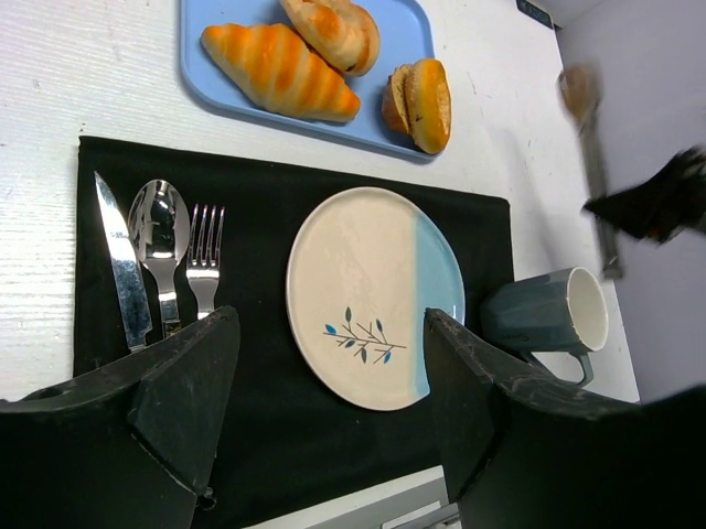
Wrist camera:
Input: depth of the plate located at <370, 289>
(in millimeters) Roughly is fine. Say it as you would aloud. Don't guess: give 'N/A' if it isn't shown.
Output: four hundred seven millimetres
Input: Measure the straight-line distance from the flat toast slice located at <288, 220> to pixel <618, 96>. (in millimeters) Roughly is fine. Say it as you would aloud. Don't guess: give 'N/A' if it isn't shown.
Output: N/A
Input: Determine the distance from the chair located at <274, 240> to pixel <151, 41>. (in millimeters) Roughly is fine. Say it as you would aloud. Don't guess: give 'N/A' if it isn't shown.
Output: N/A
